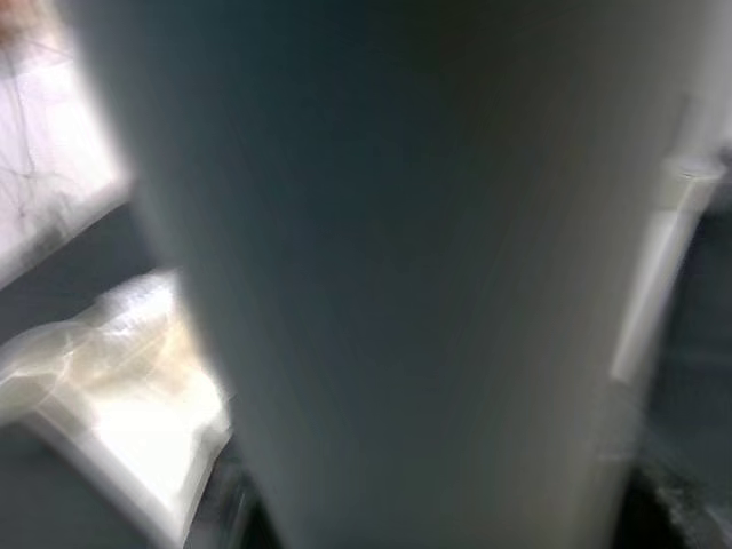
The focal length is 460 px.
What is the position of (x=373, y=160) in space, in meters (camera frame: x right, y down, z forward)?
(0.000, -0.010, 0.042)

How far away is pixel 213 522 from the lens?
0.203ft

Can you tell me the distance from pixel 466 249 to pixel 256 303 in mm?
23

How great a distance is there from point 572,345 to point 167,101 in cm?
4.8

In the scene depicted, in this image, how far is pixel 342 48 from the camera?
38mm

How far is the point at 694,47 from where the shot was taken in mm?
40

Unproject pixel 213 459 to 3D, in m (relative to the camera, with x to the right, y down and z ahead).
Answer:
(-0.023, 0.028, 0.067)

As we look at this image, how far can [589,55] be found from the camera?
38mm

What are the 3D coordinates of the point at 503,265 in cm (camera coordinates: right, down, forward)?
(1.3, 0.0, 4.6)

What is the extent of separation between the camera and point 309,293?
4.9cm

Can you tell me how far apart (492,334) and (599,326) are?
0.013m

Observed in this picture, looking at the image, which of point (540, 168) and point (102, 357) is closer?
point (540, 168)

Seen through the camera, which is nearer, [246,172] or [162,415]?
[246,172]

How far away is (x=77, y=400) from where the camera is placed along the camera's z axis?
0.939 feet

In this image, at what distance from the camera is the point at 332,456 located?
0.202 ft

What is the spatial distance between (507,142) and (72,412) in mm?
325

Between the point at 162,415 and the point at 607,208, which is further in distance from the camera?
the point at 162,415

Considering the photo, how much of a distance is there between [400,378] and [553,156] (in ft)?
0.095

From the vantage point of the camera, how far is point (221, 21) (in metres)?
0.037

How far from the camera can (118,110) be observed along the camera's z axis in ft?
0.148
